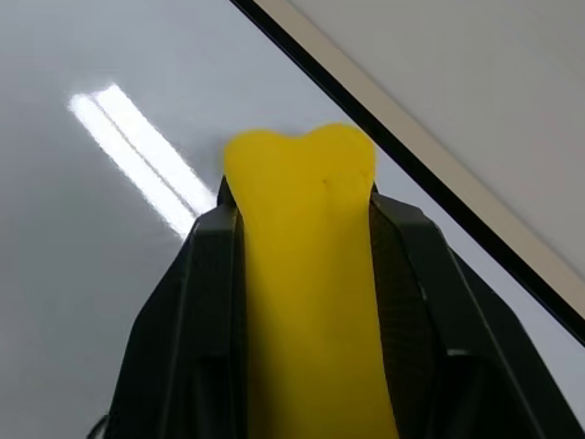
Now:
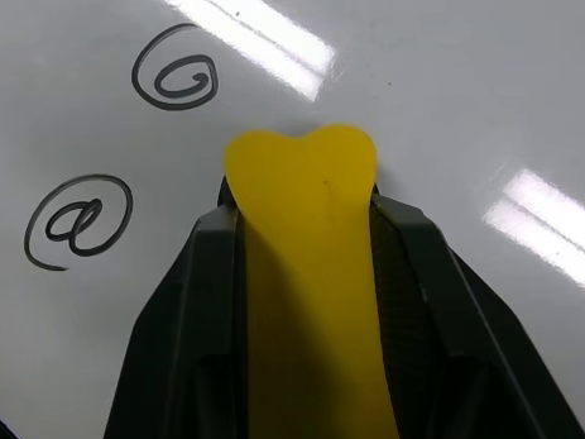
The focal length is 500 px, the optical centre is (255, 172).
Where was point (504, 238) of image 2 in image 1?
out of view
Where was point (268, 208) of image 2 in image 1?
moved
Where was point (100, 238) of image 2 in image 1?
out of view
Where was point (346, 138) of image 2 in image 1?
moved
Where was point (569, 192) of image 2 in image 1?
out of view
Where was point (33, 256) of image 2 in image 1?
out of view
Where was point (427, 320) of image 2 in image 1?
on the gripper
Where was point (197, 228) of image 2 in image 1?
on the gripper
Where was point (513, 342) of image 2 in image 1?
on the gripper
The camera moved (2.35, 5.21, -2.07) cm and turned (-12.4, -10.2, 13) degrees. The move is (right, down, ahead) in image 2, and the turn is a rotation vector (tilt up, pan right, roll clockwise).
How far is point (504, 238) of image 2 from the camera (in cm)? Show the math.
Match in image 1: out of view, so can't triangulate
Estimated depth ≈ 11.9 cm
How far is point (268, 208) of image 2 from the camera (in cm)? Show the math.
Match in image 1: it moved, so can't triangulate
Estimated depth ≈ 9.3 cm
